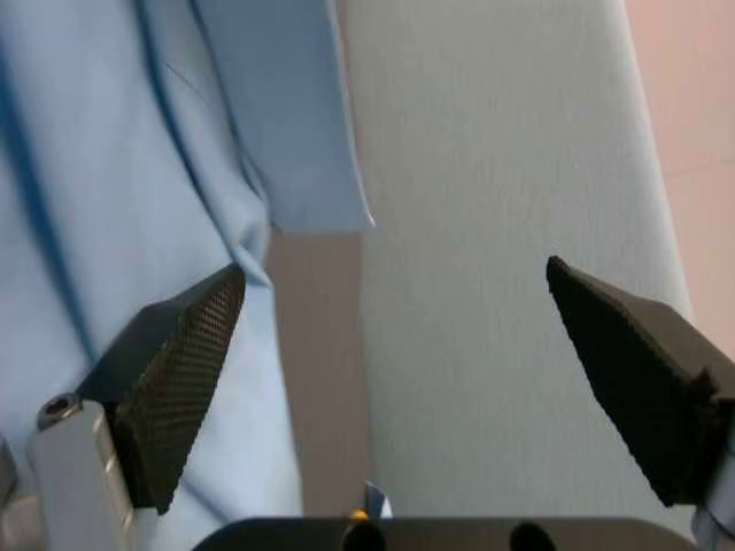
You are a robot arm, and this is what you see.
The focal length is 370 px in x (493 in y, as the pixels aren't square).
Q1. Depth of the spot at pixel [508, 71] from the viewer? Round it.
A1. The depth is 48 cm.

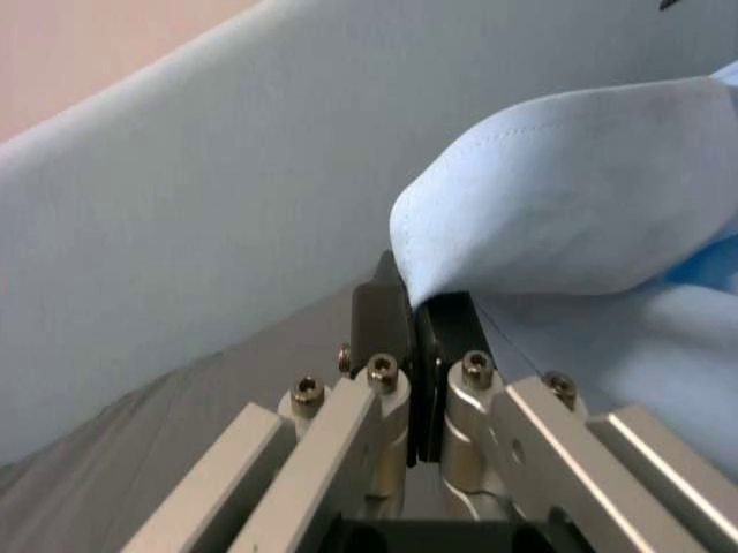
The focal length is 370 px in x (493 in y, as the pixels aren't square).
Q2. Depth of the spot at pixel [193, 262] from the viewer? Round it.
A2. The depth is 63 cm.

